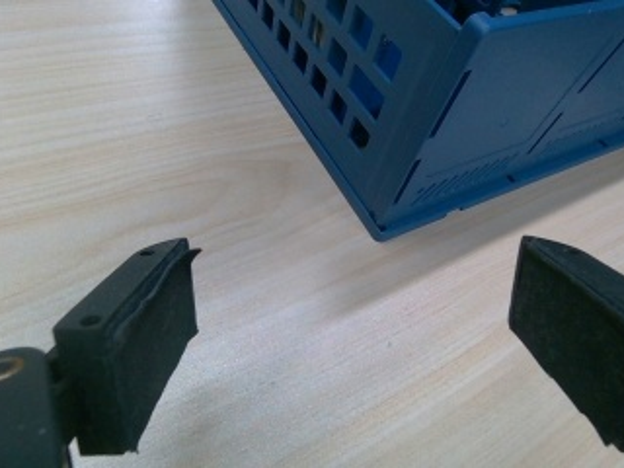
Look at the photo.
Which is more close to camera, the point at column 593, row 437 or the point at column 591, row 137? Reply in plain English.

The point at column 593, row 437, by the look of it.

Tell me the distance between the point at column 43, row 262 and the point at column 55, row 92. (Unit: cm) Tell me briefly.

Around 9 cm, point to point.

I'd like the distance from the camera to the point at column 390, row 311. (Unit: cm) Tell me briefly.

Looks like 17 cm.

